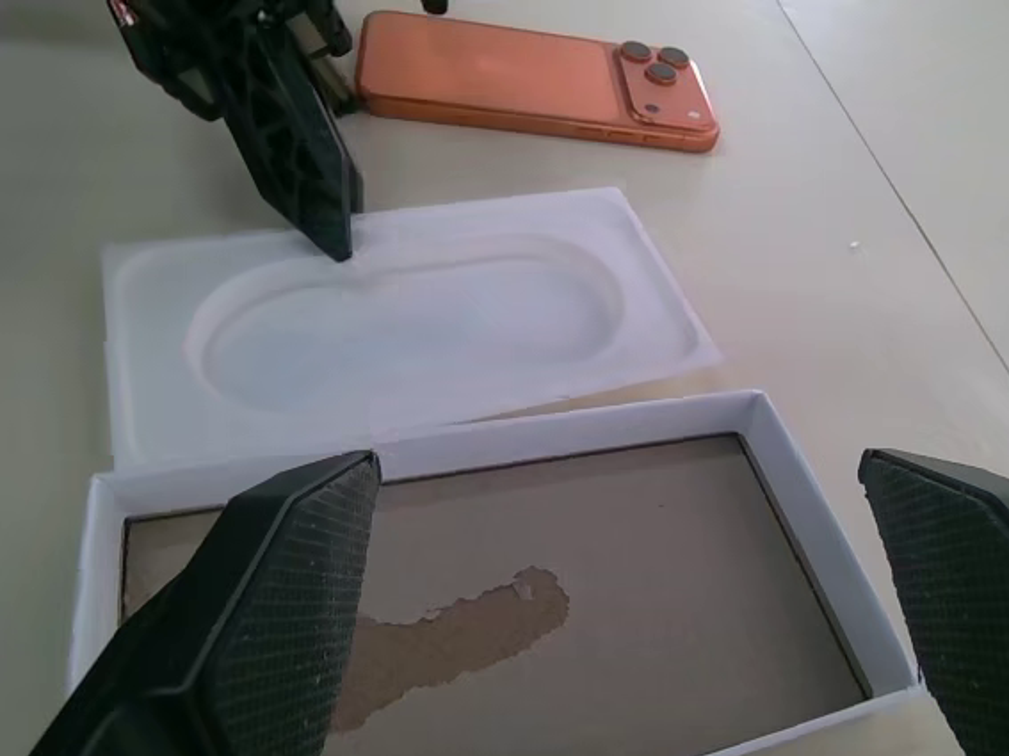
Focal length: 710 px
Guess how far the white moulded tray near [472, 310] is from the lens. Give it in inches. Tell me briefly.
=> Looks like 9.5in.
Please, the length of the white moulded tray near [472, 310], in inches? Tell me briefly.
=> It comes to about 7.5in.
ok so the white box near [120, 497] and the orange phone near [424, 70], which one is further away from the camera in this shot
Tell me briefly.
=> I think the orange phone.
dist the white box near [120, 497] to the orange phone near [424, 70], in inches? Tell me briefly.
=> 8.9in
